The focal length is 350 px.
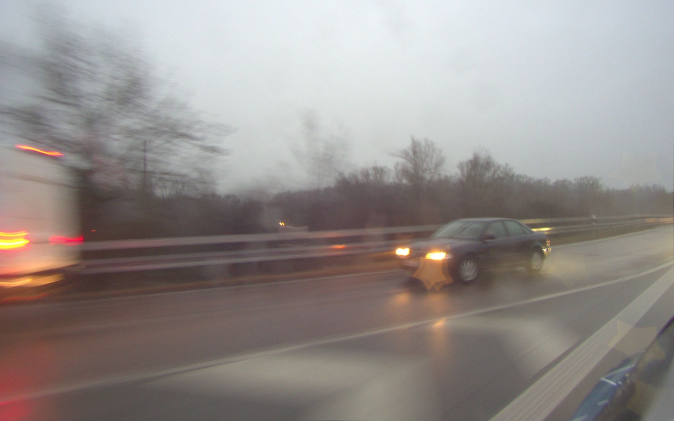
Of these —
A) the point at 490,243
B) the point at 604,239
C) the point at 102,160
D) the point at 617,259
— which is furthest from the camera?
the point at 604,239

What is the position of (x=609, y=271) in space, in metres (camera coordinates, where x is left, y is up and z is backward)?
(-6.85, -1.54, -8.61)

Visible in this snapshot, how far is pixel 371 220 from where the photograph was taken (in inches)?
613

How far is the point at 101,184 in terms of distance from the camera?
16.0 metres

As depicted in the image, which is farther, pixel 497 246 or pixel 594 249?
pixel 594 249

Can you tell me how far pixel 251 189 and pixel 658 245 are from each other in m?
17.4

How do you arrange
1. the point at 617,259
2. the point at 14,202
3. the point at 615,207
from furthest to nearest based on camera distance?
the point at 615,207 → the point at 617,259 → the point at 14,202

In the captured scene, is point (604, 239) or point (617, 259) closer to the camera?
point (617, 259)

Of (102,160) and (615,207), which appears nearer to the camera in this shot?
(102,160)

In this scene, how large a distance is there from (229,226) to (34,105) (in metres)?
8.22

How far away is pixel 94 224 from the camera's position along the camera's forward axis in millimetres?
12976

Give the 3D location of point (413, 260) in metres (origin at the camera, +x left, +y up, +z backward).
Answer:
(-1.88, -1.20, -8.09)

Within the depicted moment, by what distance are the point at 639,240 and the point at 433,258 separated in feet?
53.1

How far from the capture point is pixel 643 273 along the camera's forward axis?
8.32 m

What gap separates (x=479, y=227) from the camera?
946 cm

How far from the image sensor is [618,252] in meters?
12.5

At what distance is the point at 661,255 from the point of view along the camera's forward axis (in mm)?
11515

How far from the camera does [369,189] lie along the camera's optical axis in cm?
1722

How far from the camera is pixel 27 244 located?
5024mm

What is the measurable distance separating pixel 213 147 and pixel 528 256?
41.6 ft

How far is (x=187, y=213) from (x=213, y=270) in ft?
7.30

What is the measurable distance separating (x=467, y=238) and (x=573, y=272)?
114 inches

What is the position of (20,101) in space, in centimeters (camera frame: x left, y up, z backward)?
(1029, 333, -1150)
